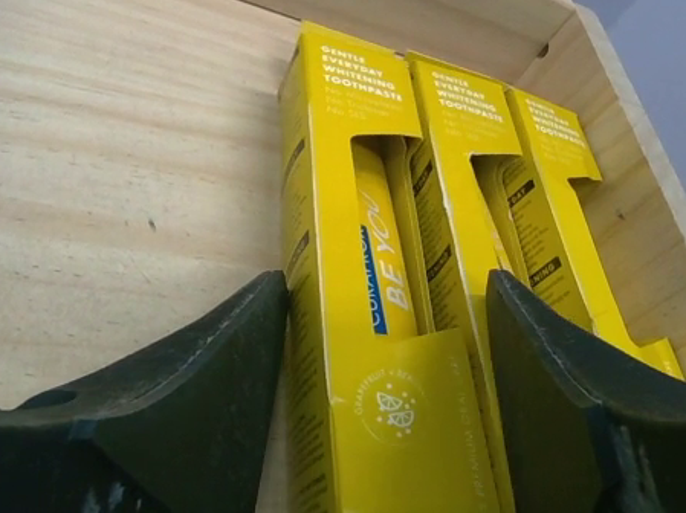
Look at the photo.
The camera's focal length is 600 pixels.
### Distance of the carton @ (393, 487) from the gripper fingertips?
Approximately 4.9 cm

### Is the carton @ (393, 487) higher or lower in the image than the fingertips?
Lower

